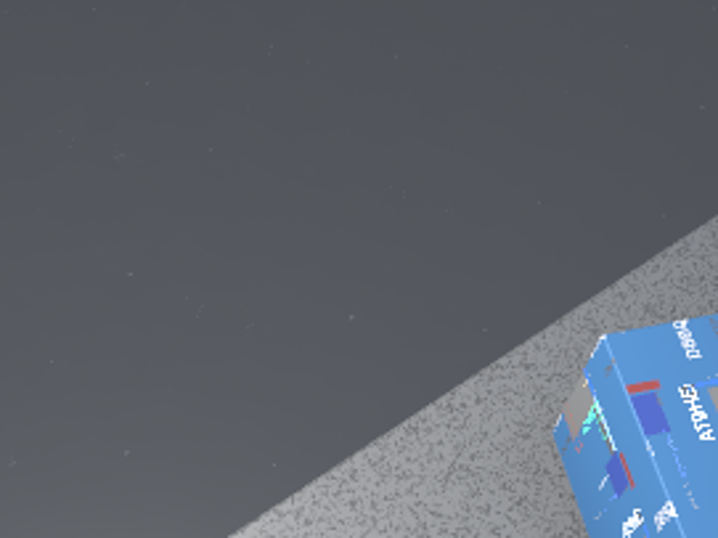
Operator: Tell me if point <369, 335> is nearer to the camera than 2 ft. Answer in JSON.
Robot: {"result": false}
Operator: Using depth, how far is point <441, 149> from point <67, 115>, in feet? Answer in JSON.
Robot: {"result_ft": 1.7}
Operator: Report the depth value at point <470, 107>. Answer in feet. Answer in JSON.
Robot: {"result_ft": 5.0}
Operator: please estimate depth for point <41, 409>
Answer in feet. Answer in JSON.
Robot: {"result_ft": 4.0}
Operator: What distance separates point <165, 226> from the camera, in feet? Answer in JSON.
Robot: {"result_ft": 4.5}
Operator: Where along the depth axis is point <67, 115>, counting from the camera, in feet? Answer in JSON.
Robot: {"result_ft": 4.8}
